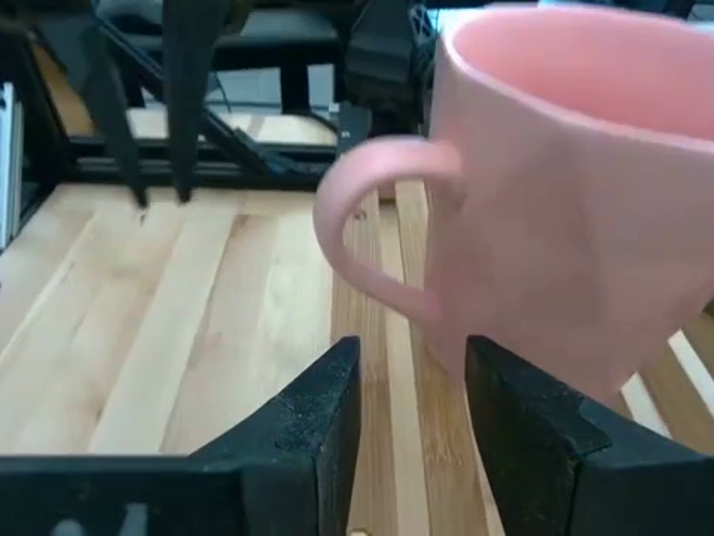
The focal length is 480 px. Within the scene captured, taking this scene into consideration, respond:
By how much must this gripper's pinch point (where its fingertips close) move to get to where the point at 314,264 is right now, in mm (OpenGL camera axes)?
(-54, 23, -346)

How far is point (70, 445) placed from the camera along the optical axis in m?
0.317

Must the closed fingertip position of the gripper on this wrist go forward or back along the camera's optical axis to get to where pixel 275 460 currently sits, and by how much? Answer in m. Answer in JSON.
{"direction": "back", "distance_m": 0.052}

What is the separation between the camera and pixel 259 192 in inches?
21.14

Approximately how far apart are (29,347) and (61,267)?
9.1 cm

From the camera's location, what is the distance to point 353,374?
87mm

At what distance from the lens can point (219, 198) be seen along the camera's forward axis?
52.7 centimetres

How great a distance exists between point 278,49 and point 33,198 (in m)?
0.417

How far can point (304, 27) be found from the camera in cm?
77.0

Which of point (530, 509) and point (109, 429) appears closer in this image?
point (530, 509)

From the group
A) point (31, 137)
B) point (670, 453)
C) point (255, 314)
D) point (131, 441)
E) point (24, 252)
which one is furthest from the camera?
point (31, 137)

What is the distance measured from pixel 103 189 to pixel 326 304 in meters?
0.295

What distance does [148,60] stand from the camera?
450 millimetres

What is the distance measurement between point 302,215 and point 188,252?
0.120 metres

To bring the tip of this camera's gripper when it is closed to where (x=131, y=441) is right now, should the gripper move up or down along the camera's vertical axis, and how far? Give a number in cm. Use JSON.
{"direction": "down", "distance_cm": 9.4}

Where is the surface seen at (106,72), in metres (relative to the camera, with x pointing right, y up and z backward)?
(-0.077, 0.060, -0.152)

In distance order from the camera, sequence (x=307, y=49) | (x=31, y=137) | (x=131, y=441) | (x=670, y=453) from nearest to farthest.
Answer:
(x=670, y=453), (x=131, y=441), (x=31, y=137), (x=307, y=49)

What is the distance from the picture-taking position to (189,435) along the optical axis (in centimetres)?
32.5

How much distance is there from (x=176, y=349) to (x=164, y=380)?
0.028 metres

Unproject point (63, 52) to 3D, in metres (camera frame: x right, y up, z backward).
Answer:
(-0.088, 0.065, -0.149)

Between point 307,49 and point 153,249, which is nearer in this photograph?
point 153,249

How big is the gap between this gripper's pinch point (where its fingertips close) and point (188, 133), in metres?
0.111

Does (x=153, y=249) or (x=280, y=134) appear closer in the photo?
(x=153, y=249)

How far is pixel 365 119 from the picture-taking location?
519mm

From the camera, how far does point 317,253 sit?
46.6 centimetres

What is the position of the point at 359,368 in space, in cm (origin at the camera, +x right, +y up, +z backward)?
(0.1, -1.9, -9.1)

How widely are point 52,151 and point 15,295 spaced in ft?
0.585
